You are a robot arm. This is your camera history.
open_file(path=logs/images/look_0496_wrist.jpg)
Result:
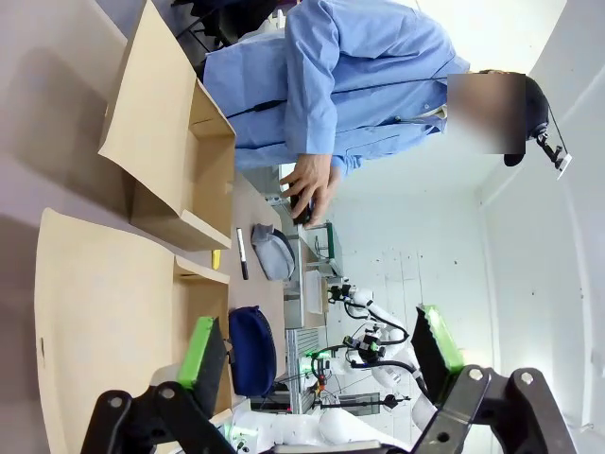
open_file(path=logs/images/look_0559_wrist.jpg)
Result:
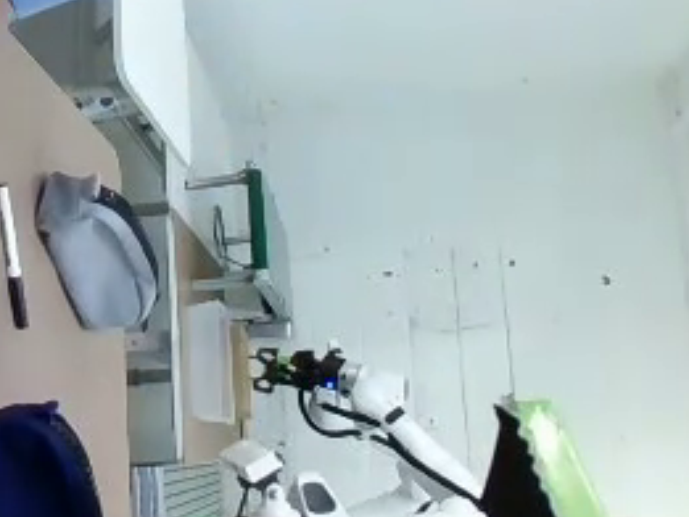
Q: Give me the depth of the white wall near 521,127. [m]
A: Depth: 4.06 m.
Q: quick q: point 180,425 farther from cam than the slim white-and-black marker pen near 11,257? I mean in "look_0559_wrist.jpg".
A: Yes
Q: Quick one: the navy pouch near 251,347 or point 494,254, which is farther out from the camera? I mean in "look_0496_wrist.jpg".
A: The more distant is point 494,254.
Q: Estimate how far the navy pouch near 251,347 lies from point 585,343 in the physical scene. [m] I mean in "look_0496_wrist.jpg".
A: Estimated: 2.45 m.
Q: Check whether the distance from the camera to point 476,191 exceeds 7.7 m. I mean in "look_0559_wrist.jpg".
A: No
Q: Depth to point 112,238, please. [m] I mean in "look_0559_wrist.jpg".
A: It's about 0.99 m away.
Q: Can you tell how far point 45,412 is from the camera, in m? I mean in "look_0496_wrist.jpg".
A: 0.18 m from the camera.
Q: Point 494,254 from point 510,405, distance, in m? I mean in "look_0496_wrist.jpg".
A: Roughly 3.87 m.
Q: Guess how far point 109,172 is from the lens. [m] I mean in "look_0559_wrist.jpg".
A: Somewhere near 1.22 m.
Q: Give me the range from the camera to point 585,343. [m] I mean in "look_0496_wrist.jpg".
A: I'd say 1.77 m.
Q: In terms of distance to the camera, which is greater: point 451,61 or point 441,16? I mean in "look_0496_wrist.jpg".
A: Point 441,16 is the more distant one.
